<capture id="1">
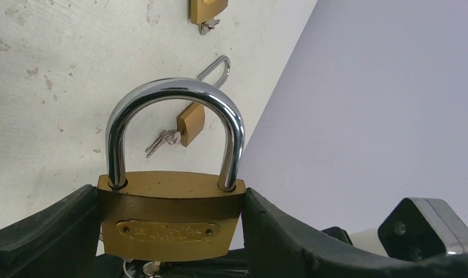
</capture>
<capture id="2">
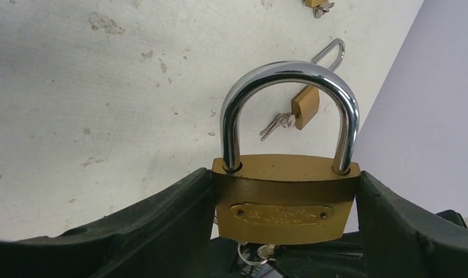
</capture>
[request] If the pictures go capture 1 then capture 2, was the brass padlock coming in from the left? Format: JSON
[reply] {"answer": "yes"}
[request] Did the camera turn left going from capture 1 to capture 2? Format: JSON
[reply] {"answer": "yes"}
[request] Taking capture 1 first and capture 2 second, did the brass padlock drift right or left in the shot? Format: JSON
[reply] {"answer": "right"}
